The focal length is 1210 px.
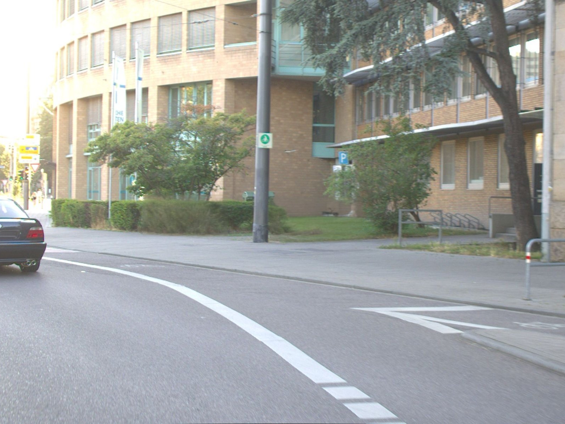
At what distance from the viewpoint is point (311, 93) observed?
201ft

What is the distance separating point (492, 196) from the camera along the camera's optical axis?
41.4 m

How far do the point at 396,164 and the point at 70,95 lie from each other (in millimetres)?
44362

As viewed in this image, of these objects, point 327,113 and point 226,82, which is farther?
point 327,113

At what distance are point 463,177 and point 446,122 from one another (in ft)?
7.07

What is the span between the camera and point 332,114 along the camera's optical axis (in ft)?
221

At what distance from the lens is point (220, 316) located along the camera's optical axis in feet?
47.1

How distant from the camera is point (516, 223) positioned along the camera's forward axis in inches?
1345

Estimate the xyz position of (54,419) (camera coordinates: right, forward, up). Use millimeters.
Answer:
(-1490, 7906, -1348)

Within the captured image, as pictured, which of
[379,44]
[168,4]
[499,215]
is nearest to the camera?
[379,44]

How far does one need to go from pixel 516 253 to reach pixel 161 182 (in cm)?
2044

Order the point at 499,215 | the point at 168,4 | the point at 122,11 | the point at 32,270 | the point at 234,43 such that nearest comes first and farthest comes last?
the point at 32,270 → the point at 499,215 → the point at 234,43 → the point at 168,4 → the point at 122,11

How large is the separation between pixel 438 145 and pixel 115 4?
3323cm

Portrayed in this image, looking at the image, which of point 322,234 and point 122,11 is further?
point 122,11

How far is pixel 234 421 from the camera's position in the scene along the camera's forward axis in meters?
7.84

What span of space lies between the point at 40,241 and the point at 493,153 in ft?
84.5

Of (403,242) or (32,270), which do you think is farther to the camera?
(403,242)

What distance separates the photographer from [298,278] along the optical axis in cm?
2042

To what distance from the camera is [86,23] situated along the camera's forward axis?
71.8m

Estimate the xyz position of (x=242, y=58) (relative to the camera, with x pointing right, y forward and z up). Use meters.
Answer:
(-1.92, 57.09, 7.18)

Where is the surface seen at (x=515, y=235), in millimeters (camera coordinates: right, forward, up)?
(6434, 33477, -635)

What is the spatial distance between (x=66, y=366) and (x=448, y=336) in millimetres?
4053

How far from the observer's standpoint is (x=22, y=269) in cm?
2254
